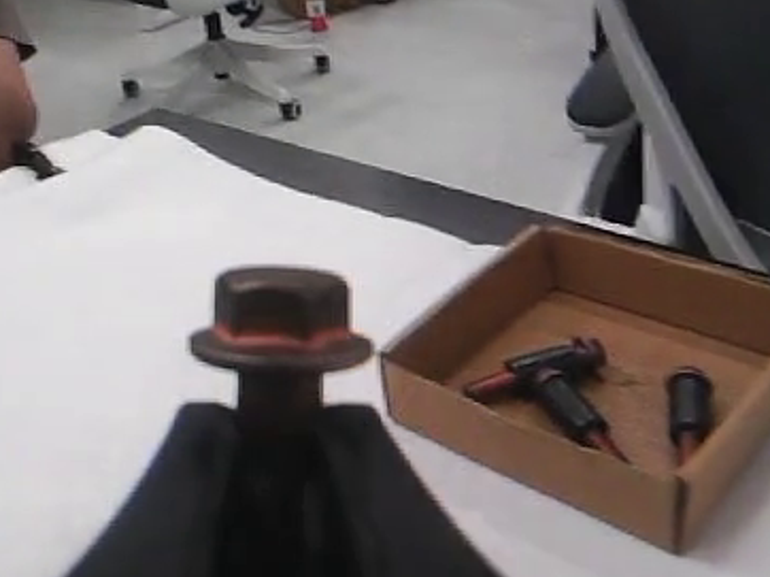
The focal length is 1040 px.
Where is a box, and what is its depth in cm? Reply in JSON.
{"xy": [664, 311], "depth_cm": 56.7}
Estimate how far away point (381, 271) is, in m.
0.657
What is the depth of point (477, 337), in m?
0.556
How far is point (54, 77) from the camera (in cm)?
352.2
